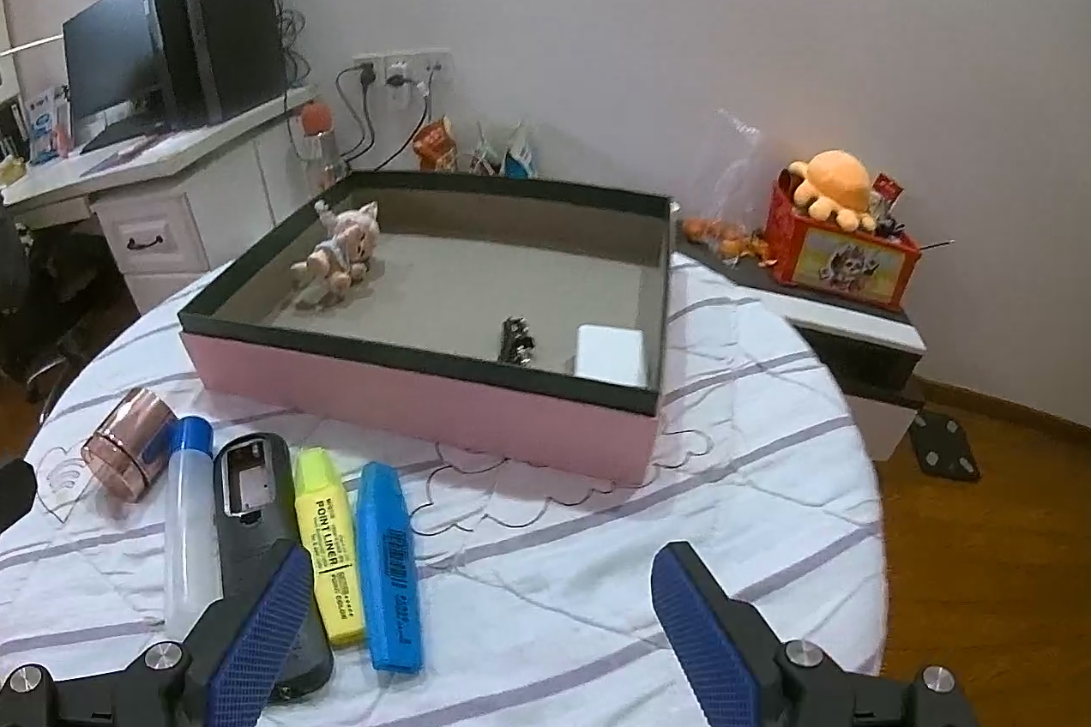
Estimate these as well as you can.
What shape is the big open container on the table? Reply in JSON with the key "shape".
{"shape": "rectangular"}
Estimate the blue highlighter near (391, 566)'s real width, not how big it looks in the image. [cm] Answer in JSON.
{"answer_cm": 2.4}
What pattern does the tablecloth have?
It is white with greyish-purple stripes and some thin curvy outlines.
What's the camera's distance to the orange plush toy near (837, 185)? [cm] Answer in JSON.
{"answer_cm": 79.1}
Find the distance between the object near (516, 340) and the camera. [cm] Answer in JSON.
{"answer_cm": 31.1}
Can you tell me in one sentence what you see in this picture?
Your gripper is over a cloth-covered table with an open box holding a few small things, some pens and other items beside it, and a desk and a low cabinet in the background.
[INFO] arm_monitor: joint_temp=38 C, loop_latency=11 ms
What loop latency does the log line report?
The reported loop latency is 11 ms.
